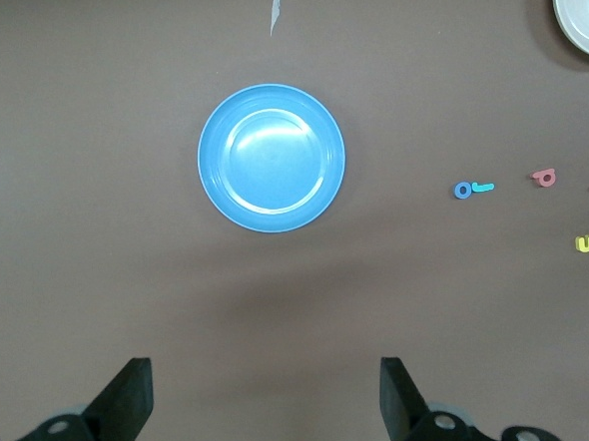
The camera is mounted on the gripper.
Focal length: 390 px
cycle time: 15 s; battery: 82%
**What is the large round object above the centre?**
It is a plate.

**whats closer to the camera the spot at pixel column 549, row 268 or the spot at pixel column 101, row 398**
The spot at pixel column 101, row 398, by the look of it.

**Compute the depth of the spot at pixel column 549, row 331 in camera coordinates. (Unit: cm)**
I'd estimate 60.4 cm.

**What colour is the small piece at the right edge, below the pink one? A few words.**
Bright yellow.

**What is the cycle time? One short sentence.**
The cycle time is 15 s.

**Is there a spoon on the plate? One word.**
No

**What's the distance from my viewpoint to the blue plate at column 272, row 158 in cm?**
I'd estimate 53.7 cm.

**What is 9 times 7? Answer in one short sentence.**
9 times 7 is 63.

